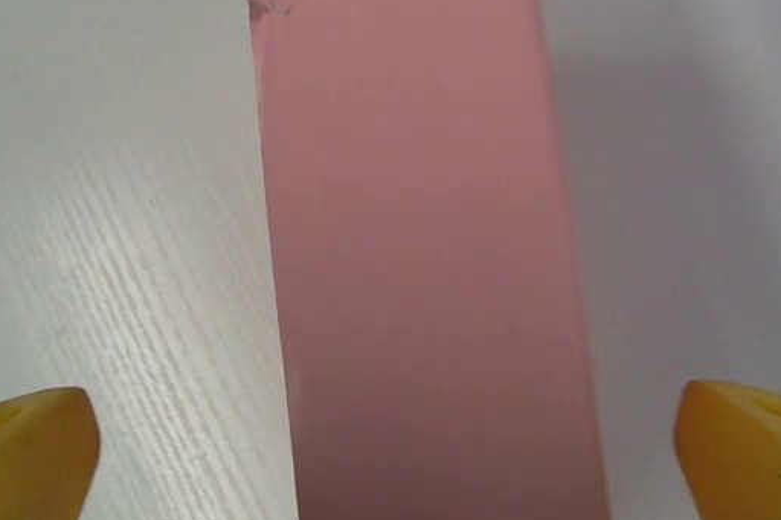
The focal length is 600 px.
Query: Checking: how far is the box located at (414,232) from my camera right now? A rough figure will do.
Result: Around 3 inches.
